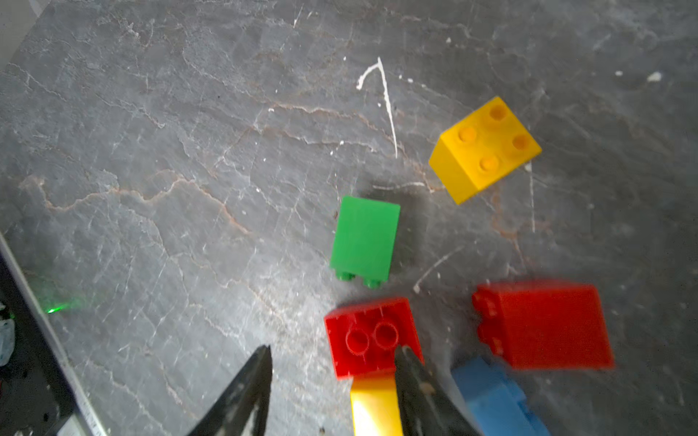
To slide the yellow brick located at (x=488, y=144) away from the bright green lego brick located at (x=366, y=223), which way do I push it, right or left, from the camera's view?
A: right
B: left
A: right
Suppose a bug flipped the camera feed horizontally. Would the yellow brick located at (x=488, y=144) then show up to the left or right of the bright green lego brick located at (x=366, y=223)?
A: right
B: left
B: left
